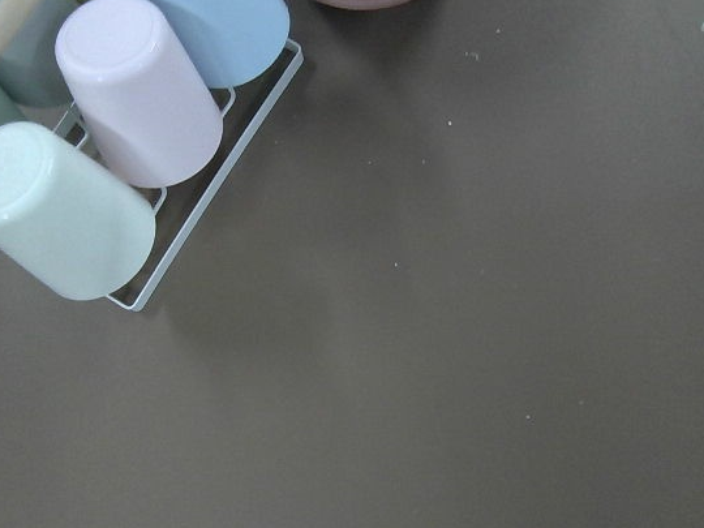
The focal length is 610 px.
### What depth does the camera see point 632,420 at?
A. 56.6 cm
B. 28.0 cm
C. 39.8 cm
C.

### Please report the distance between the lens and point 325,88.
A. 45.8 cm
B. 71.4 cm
A.

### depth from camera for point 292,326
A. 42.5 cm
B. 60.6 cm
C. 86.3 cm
A.

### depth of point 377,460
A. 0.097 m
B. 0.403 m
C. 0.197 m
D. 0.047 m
B.

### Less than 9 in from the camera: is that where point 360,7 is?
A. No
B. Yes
A.

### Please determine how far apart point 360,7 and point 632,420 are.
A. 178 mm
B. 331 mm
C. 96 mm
B.

